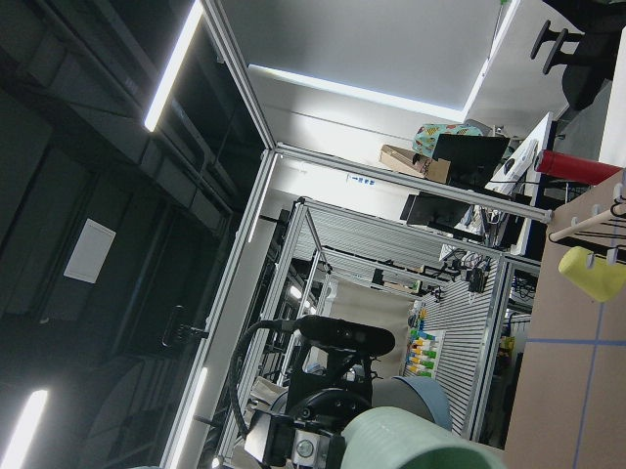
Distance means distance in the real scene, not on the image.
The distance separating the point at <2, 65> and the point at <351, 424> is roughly 292.5 cm.
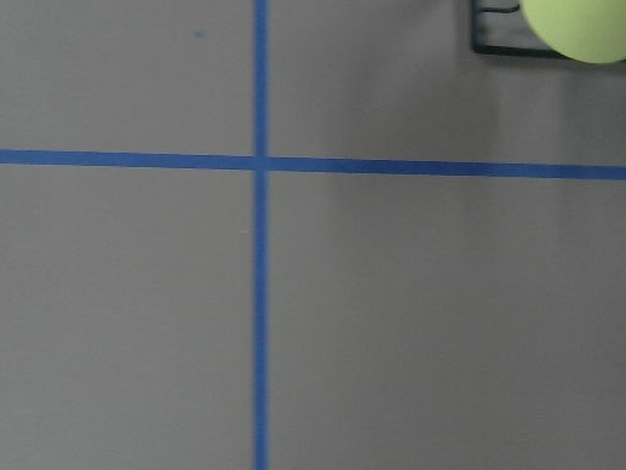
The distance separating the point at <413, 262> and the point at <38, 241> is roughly 27.2 cm.
